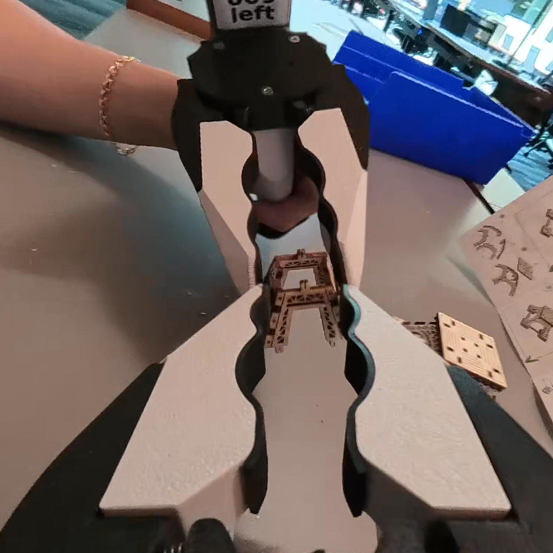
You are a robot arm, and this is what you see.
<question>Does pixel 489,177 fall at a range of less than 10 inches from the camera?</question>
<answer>no</answer>
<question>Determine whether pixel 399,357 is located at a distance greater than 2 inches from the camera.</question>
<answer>yes</answer>
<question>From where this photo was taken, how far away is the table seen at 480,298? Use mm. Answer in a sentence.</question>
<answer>From where the picture was taken, the table seen at 480,298 is about 372 millimeters away.</answer>
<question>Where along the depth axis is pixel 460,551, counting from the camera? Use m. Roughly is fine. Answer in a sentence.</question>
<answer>Seen from the camera, pixel 460,551 lies at a depth of 0.05 meters.</answer>
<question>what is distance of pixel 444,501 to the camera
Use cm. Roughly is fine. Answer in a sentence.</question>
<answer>The camera is separated from pixel 444,501 by 6 centimeters.</answer>
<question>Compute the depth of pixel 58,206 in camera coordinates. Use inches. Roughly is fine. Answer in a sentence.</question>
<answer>Seen from the camera, pixel 58,206 lies at a depth of 11 inches.</answer>
